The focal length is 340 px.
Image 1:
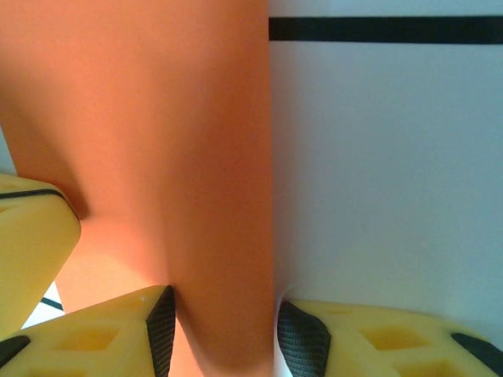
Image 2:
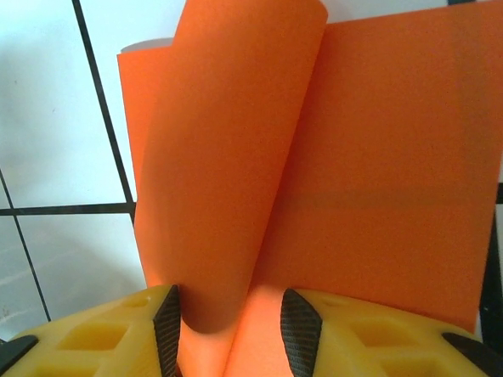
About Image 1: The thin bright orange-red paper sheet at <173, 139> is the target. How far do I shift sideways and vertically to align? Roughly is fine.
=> left: 1 inch, then up: 2 inches
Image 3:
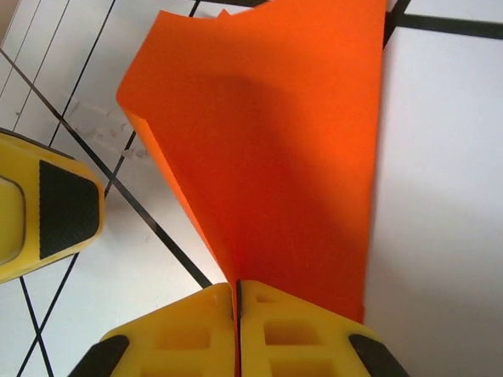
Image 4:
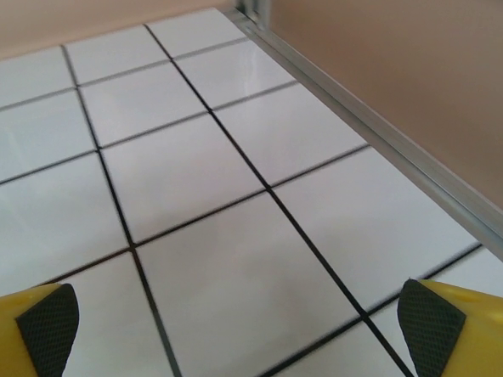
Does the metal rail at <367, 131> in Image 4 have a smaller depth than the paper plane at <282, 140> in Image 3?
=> no
